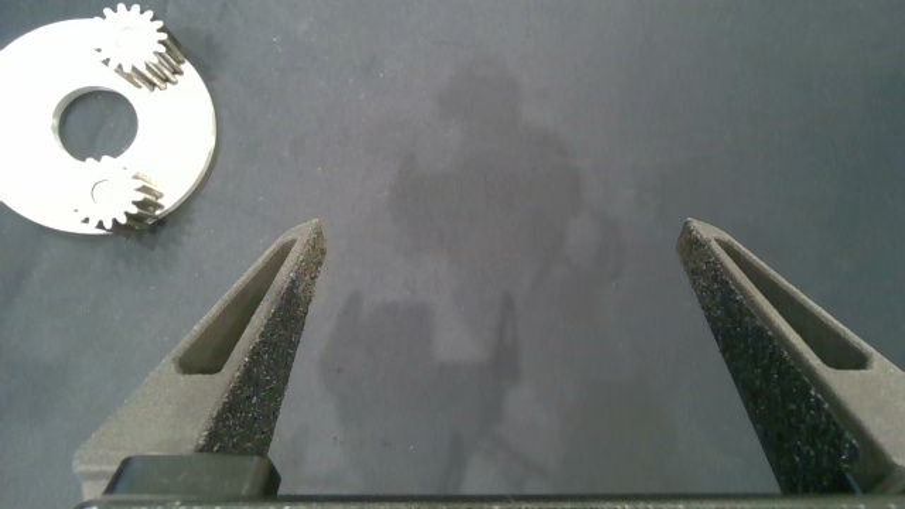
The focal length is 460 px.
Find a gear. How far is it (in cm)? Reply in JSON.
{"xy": [120, 198], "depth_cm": 27.9}
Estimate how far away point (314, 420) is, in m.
0.297
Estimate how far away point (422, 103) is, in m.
0.324
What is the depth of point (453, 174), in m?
0.323
